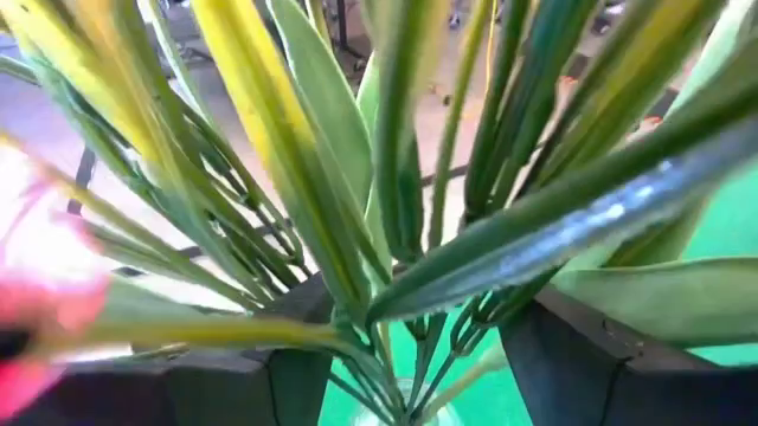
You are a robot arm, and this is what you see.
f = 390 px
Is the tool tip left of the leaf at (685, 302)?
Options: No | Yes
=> Yes
